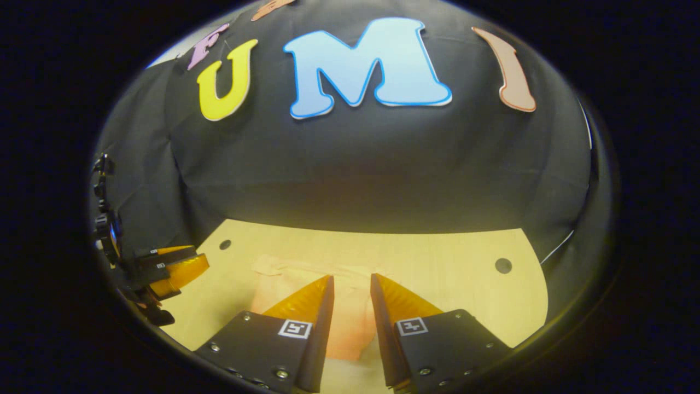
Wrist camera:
Comparing pixel column 366, row 330 and pixel column 406, row 257, the more distant object is pixel column 406, row 257.
The camera sees pixel column 429, row 82 at a depth of 249 mm.
From the viewpoint of this photo, pixel column 350, row 209 is 474 mm away.
Pixel column 464, row 145 appears at a camera distance of 307 mm.
Pixel column 234, row 196 is at a depth of 559 mm.
A straight line from pixel column 429, row 82 to pixel column 350, row 209 would be 405 mm long.
The depth of pixel column 415, row 105 is 290 mm.
The segment joining pixel column 406, row 257 and pixel column 366, row 330 has a length of 221 mm.
